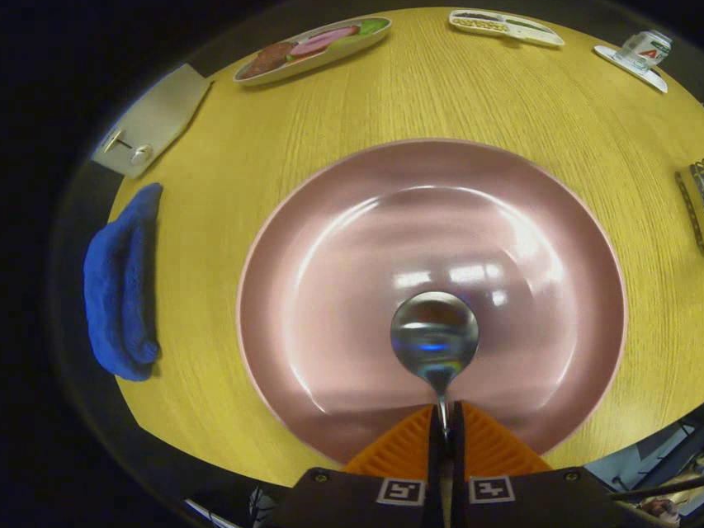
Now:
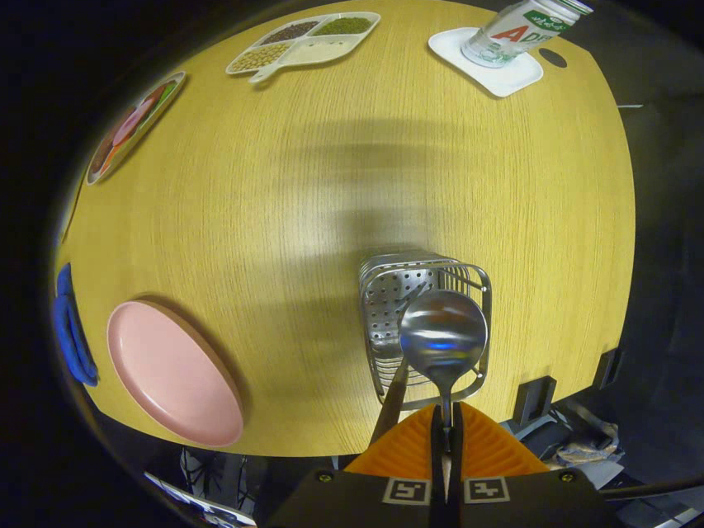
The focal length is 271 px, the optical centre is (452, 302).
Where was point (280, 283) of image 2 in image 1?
[630, 177]
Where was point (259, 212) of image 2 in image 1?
[587, 118]
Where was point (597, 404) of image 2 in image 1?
out of view
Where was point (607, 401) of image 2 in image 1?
out of view
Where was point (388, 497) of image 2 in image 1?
on the gripper
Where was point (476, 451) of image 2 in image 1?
on the gripper
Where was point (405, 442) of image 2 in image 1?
on the gripper
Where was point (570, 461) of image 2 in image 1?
out of view
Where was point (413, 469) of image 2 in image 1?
on the gripper
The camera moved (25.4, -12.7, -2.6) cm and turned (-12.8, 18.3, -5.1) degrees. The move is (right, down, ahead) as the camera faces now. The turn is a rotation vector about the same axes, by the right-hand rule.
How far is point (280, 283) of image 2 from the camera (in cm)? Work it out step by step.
Same point in image 1: (630, 177)
Lens distortion: too large to triangulate
Estimated depth ≈ 20.3 cm
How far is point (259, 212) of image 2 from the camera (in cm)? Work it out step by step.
Same point in image 1: (587, 118)
Lens distortion: too large to triangulate
Estimated depth ≈ 17.8 cm
